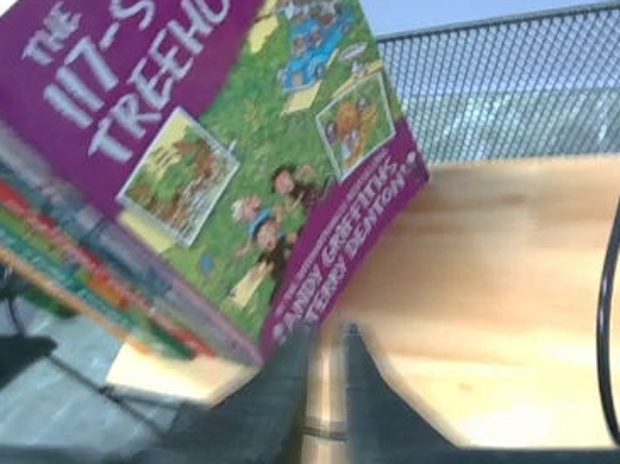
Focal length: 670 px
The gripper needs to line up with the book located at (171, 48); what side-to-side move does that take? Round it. It comes to 0.06 meters to the left.
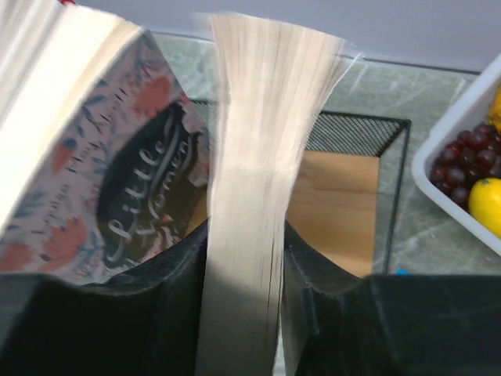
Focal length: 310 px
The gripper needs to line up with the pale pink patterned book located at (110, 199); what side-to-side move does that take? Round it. It comes to 0.08 meters to the left.
